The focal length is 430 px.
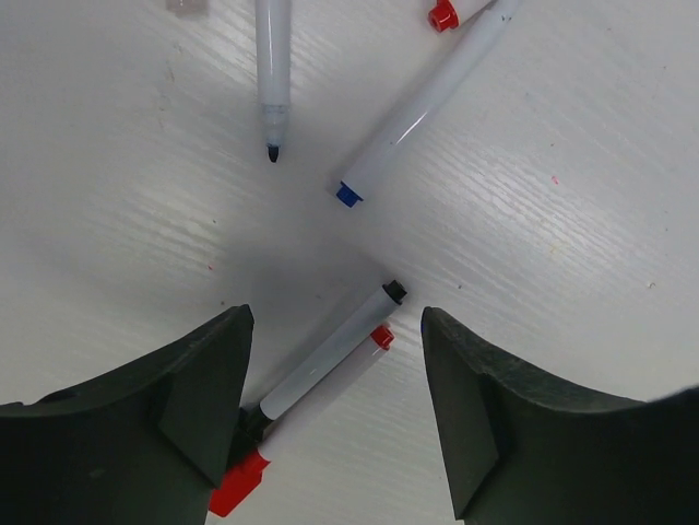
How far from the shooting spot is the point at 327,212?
0.145 metres

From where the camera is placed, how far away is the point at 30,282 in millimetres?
146

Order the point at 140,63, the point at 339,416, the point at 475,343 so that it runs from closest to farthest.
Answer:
the point at 475,343 → the point at 140,63 → the point at 339,416

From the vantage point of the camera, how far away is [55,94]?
0.127 meters

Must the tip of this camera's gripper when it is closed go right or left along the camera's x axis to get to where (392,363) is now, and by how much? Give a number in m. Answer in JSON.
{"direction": "right", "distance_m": 0.021}

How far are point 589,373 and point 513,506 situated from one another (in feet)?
0.410

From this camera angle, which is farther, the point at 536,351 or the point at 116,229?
the point at 536,351

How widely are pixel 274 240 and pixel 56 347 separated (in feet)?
0.297

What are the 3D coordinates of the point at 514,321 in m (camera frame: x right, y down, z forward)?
(0.063, 0.020, 0.165)

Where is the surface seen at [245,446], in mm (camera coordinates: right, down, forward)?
(-42, 70, 166)

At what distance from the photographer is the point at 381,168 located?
0.452 feet

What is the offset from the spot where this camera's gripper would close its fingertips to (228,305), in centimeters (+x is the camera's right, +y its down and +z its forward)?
(-3.9, -0.3, 0.5)

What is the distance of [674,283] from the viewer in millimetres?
164

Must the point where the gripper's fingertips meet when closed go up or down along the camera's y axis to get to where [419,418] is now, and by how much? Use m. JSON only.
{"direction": "down", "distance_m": 0.046}

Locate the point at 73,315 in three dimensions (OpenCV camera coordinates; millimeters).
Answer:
(-100, 17, 151)

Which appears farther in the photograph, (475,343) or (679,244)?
(679,244)

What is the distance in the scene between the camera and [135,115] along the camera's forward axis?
0.131 meters

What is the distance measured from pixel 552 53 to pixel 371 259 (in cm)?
8.8

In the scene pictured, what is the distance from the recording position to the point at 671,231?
15.7cm

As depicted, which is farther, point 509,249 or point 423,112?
point 509,249

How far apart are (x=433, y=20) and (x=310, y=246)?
80 mm

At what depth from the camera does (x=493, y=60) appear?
0.133 m

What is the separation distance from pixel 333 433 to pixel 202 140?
0.404ft

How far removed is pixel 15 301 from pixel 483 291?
167mm

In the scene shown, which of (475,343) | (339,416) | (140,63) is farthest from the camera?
(339,416)

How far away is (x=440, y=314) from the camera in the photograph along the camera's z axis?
0.432 ft

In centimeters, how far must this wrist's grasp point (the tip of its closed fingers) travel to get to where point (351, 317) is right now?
1.1
